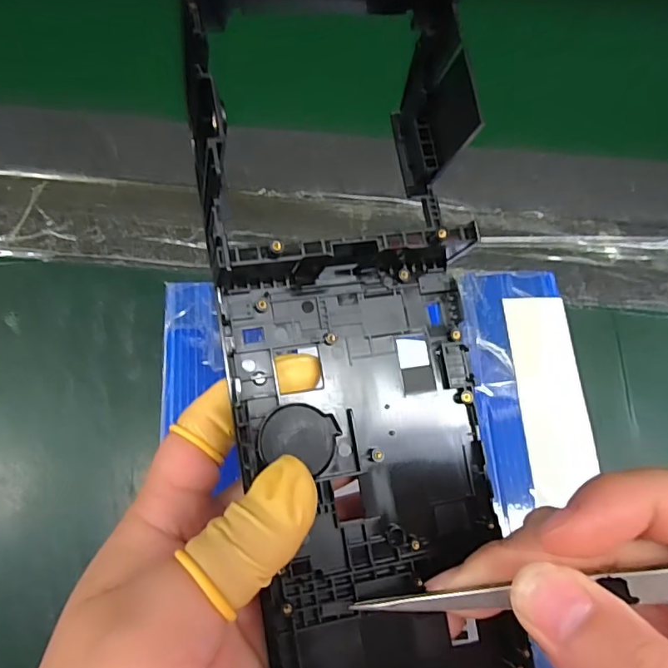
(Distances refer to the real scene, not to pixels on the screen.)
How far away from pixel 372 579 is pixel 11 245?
22.1cm

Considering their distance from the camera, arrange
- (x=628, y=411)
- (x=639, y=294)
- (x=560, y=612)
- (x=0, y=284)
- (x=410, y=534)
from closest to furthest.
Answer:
(x=560, y=612) < (x=410, y=534) < (x=0, y=284) < (x=628, y=411) < (x=639, y=294)

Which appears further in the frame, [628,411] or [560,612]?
[628,411]

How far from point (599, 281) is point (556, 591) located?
0.640 feet

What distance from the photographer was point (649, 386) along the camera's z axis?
0.26 meters

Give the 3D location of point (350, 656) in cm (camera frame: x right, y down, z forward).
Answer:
(0.4, 9.2, 13.4)

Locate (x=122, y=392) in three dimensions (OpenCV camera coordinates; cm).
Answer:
(-9.7, 2.7, 21.1)

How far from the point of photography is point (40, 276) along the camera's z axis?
0.729 ft

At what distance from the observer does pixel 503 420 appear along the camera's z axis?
23.0cm

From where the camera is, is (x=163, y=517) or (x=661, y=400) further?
(x=661, y=400)

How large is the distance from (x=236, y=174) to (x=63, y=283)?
10.4cm

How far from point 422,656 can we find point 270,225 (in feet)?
0.63

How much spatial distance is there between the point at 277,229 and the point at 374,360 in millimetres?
122

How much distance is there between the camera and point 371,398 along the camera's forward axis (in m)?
0.15

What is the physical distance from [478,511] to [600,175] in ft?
0.73

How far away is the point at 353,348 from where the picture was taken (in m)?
0.15

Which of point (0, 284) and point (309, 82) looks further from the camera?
point (309, 82)

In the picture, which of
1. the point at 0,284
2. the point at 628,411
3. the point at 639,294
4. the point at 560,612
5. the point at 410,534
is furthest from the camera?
the point at 639,294

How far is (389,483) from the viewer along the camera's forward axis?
147mm

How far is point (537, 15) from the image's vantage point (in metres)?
0.63

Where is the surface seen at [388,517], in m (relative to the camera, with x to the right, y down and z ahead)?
(0.015, 0.055, 0.144)

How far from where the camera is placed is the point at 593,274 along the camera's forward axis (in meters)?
0.27

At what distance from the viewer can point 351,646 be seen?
0.441ft
